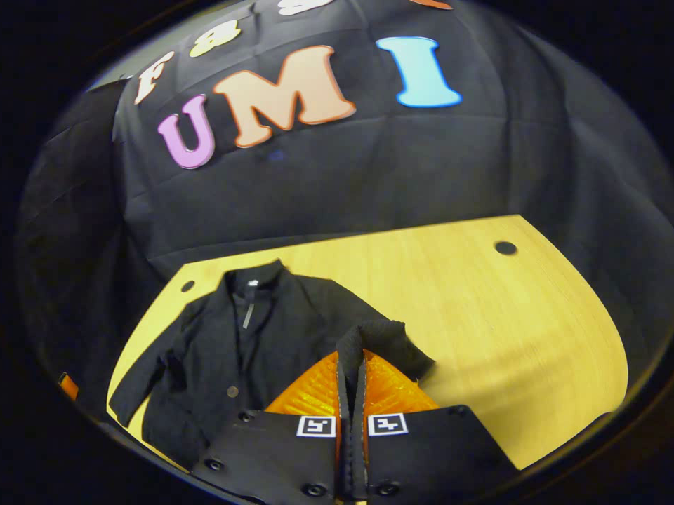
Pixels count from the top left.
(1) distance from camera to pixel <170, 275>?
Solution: 931 mm
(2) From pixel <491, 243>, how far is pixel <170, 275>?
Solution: 1279 mm
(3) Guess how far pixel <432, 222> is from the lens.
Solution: 605 mm
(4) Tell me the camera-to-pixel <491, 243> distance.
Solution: 426 mm
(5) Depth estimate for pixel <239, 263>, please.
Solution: 612 mm
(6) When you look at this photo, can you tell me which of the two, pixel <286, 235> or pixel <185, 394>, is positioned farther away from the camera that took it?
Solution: Pixel <286, 235>
